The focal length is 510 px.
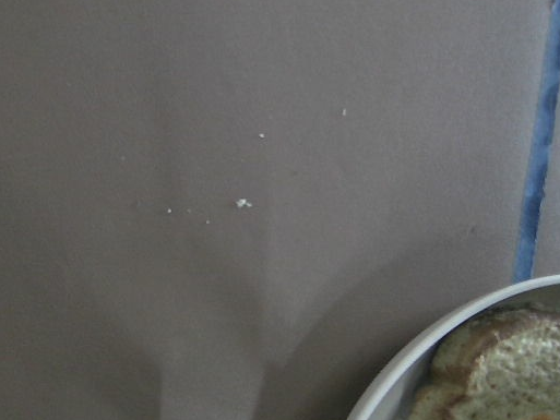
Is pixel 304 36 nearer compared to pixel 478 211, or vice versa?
pixel 304 36

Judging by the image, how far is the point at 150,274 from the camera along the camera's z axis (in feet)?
0.549

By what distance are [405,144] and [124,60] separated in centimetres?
10.5

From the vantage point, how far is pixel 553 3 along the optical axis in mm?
214

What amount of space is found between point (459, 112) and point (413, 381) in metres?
0.104

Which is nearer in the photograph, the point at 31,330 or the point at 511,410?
the point at 31,330

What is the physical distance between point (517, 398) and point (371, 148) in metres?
0.103

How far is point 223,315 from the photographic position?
17.6 cm

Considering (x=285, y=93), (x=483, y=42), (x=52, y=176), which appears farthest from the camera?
(x=483, y=42)

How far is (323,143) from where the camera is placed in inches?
7.27

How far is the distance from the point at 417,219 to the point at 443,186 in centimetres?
1.7

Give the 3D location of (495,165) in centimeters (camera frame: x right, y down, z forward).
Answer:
(8.6, -1.8, 20.9)

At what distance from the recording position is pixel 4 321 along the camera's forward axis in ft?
0.505

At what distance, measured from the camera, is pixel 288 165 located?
181mm

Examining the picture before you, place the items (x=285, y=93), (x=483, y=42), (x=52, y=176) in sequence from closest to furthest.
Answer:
(x=52, y=176) < (x=285, y=93) < (x=483, y=42)

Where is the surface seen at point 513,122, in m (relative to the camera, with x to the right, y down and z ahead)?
(0.094, -0.035, 0.210)

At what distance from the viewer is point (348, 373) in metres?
0.192

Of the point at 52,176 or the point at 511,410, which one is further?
the point at 511,410

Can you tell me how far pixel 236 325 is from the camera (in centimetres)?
17.8

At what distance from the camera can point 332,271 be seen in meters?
0.188

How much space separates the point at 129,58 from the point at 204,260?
70 mm

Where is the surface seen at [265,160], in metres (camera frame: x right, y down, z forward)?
(-0.005, -0.017, 0.178)

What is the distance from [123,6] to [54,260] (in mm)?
83
